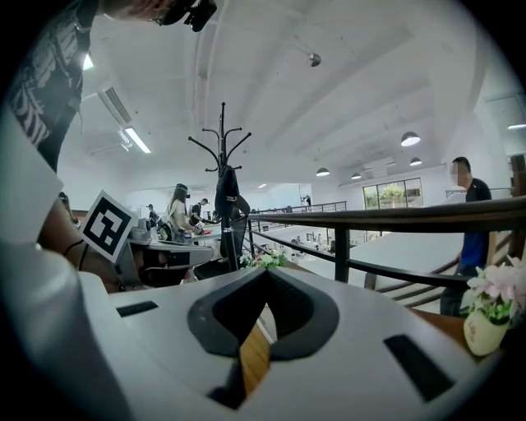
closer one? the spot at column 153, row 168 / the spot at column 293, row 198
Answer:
The spot at column 153, row 168
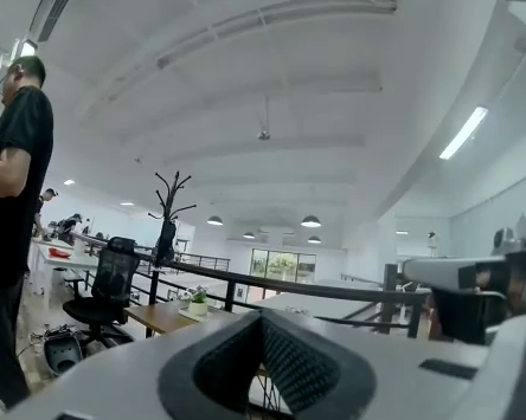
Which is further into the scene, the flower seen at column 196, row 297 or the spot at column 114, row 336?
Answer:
The spot at column 114, row 336
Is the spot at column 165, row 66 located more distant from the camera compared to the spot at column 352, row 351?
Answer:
Yes
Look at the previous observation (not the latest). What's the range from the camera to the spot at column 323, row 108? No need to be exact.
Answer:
2.6 meters
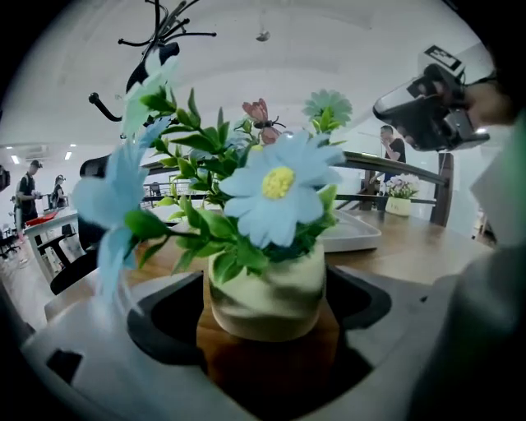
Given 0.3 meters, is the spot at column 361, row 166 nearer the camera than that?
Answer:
No
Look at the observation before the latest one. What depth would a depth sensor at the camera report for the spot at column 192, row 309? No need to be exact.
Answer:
1.0 meters
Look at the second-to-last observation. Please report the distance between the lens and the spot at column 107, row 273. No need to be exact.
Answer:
1.5 meters
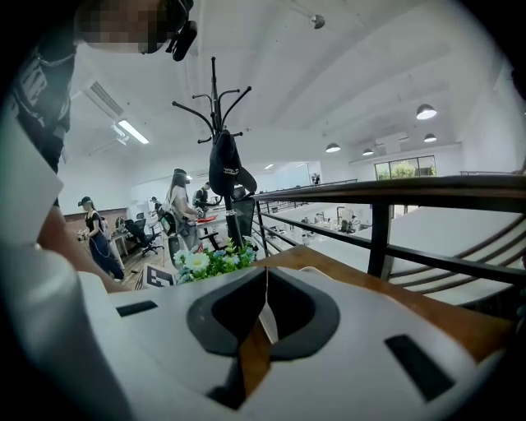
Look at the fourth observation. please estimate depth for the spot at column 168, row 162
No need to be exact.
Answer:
3.4 meters
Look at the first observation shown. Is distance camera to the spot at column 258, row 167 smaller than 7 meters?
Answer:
Yes
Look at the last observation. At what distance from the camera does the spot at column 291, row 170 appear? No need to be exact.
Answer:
4.8 meters
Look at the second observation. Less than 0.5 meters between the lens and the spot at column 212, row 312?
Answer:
No
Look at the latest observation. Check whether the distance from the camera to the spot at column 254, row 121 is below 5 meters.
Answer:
Yes
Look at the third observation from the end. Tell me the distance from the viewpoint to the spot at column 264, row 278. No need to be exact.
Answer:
1.3 meters
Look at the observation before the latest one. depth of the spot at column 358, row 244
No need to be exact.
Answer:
0.2 meters
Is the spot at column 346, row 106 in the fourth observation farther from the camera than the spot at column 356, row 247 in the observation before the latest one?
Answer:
Yes
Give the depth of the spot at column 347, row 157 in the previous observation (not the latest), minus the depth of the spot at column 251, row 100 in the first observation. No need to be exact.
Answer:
-1.8 meters
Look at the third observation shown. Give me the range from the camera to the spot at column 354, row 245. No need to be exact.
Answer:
0.2 meters
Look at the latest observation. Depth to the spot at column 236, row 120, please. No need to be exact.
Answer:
3.3 meters
